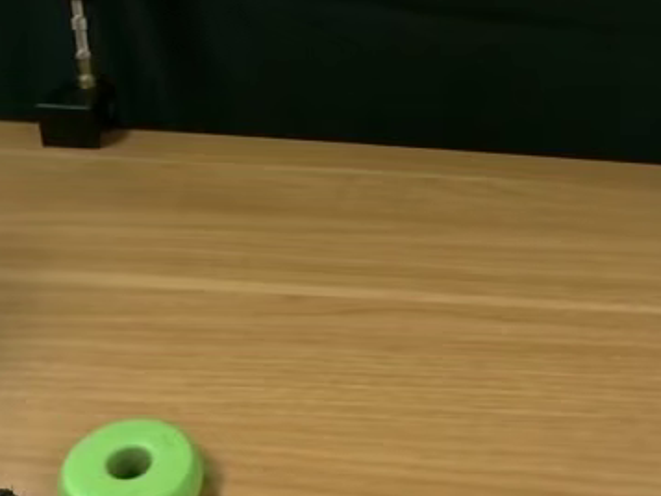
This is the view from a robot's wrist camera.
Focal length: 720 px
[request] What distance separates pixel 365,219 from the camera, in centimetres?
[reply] 50 centimetres.
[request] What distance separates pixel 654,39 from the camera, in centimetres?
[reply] 65 centimetres.
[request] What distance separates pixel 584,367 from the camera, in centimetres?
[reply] 37 centimetres.
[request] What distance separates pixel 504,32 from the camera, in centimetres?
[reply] 66 centimetres.
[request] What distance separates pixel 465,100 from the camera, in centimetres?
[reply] 69 centimetres.
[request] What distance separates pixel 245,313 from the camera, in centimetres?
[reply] 40 centimetres.
